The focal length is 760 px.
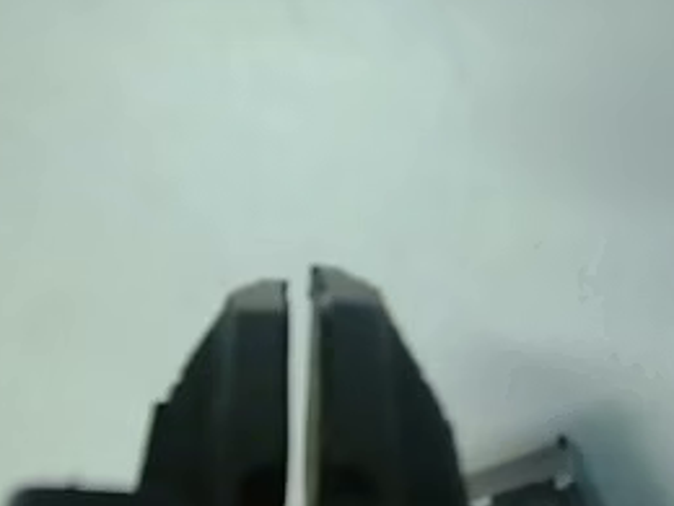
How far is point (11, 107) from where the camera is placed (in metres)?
0.24

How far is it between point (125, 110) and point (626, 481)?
16.5cm

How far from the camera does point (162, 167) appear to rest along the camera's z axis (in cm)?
21.9

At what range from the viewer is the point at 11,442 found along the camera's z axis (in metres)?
0.24

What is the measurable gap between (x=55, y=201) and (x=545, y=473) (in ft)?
0.52

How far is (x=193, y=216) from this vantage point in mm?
215

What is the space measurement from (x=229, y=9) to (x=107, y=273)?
81 mm

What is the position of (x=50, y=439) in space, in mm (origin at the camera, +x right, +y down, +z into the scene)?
(-91, 59, 232)

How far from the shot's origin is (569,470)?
0.17 meters

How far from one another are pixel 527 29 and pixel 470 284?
0.194 ft

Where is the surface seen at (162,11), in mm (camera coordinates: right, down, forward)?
(-48, -65, 219)

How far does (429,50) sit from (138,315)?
0.11 meters

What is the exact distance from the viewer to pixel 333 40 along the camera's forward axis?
202mm

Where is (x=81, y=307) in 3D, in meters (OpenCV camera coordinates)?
(-0.077, 0.016, 0.228)

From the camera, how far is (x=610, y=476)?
0.582 ft

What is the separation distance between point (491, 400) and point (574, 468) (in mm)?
26

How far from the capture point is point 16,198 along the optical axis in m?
0.24

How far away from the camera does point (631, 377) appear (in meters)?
0.18
